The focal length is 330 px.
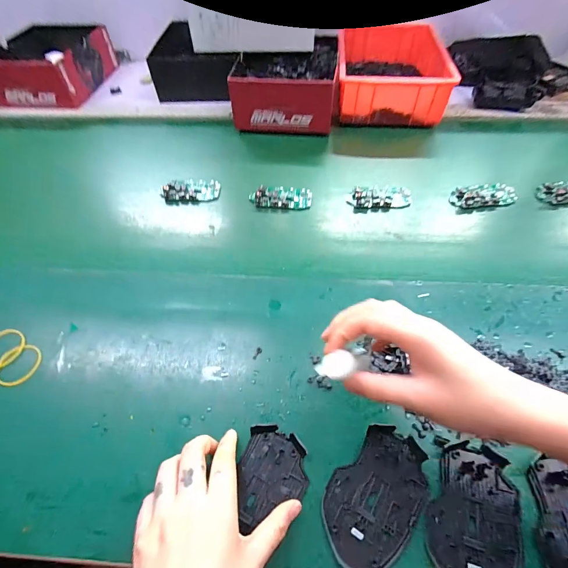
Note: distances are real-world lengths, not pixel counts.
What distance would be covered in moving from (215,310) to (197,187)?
0.25 m

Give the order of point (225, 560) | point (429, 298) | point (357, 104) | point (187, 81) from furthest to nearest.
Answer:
1. point (187, 81)
2. point (357, 104)
3. point (429, 298)
4. point (225, 560)

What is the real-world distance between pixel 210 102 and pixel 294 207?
1.233 feet

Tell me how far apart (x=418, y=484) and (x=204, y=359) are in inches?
9.60

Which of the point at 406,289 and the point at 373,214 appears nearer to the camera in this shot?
the point at 406,289

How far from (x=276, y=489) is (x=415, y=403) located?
16.3cm

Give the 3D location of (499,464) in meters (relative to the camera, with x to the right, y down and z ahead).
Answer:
(0.198, 0.166, 0.302)

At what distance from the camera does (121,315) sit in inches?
16.00

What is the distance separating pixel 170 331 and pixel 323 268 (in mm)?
210

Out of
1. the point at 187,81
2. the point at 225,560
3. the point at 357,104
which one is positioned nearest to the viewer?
the point at 225,560

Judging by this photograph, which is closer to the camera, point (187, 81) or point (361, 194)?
point (361, 194)

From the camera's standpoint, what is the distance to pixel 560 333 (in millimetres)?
378

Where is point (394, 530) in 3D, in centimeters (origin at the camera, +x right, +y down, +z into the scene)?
(9.5, 21.1, 28.1)

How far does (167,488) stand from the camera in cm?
25.4

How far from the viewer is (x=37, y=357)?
381 millimetres

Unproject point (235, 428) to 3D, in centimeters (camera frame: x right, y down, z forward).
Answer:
(-4.9, 14.6, 33.1)

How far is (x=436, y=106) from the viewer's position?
592 millimetres

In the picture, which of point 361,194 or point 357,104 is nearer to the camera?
point 361,194

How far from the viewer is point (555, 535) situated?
0.28 m

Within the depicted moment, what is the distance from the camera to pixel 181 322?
0.40m

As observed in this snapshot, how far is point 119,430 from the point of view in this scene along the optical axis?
33.5 cm

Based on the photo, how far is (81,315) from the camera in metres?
0.41

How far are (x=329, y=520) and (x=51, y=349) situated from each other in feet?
1.15
